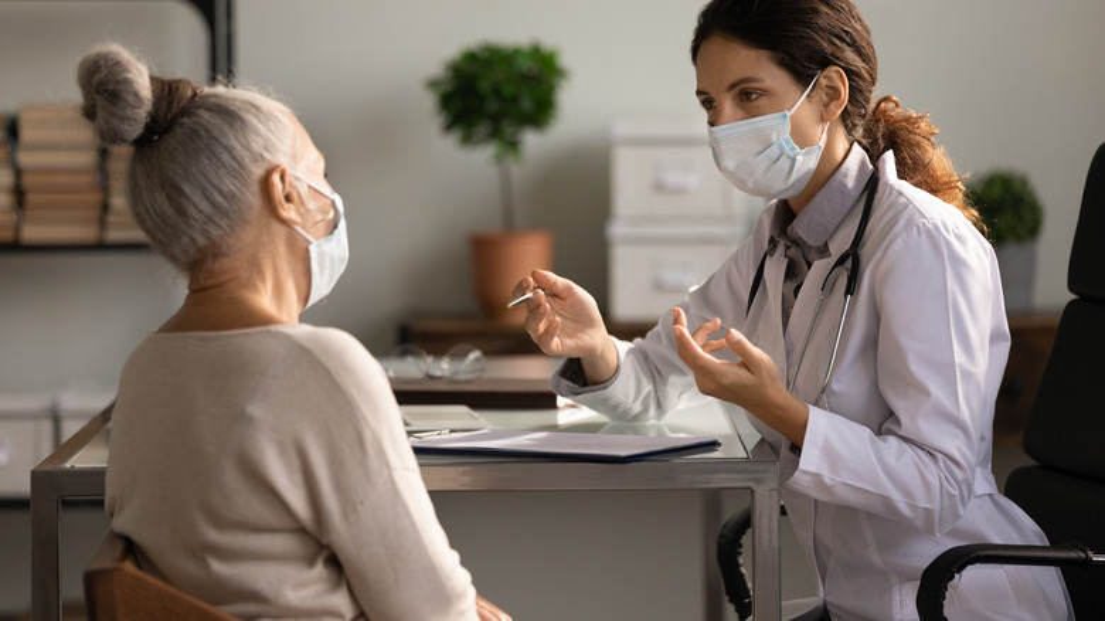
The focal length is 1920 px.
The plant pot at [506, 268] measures 0.16 meters across.
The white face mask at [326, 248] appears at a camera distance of 2.04 meters.
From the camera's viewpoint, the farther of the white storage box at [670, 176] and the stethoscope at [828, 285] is the white storage box.
